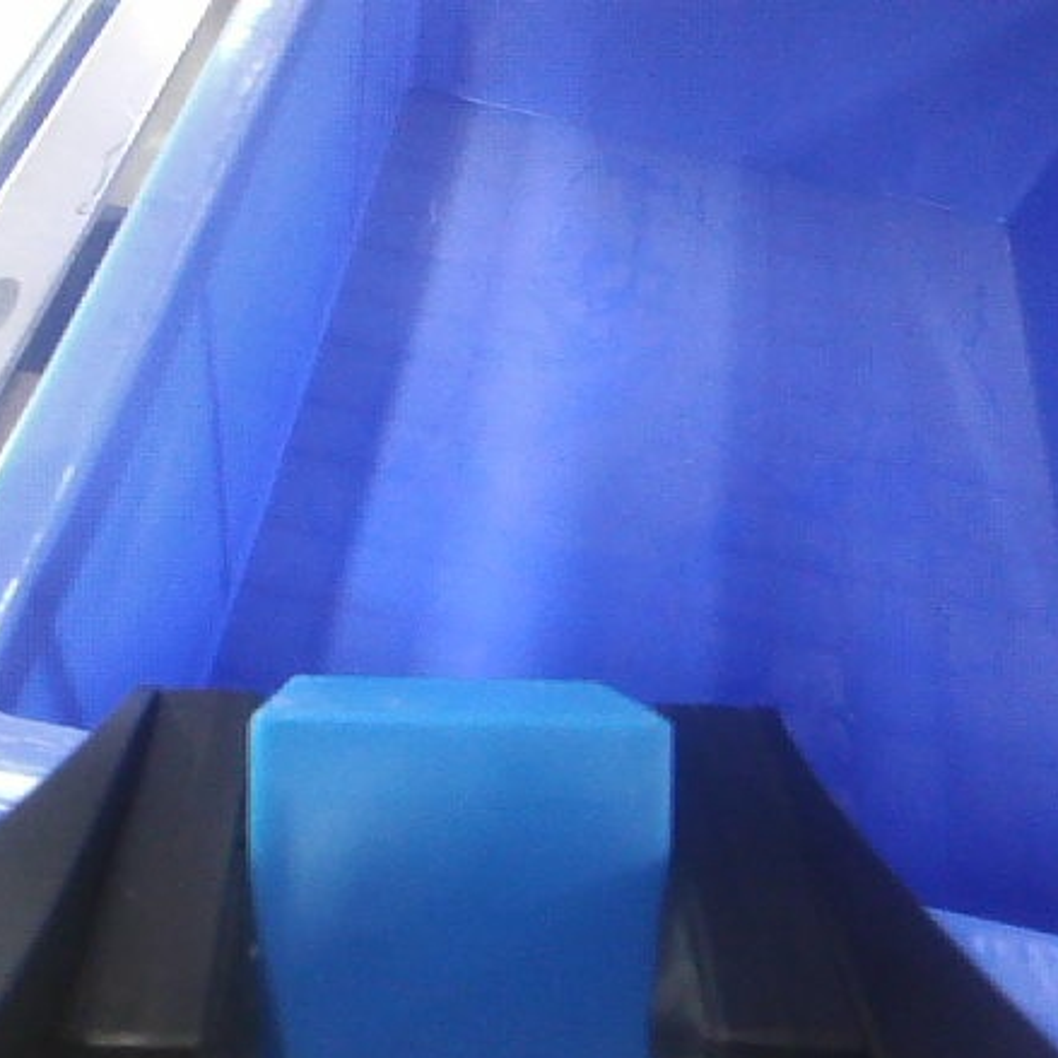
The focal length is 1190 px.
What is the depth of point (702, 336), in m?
0.513
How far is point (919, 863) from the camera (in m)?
0.382
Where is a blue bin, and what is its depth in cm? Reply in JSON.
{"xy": [741, 459], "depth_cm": 47.5}
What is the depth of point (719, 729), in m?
0.105
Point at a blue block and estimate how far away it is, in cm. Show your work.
Position in the image: (461, 904)
Edge pixels: (253, 914), (655, 923)
Size in the image = sqrt((655 - 253)^2 + (923 - 914)^2) = 402 px
Physical size ≈ 3.1 cm
Distance = focal length * physical size / size in the image = 1190 * 3.1 / 402 = 9.2 cm
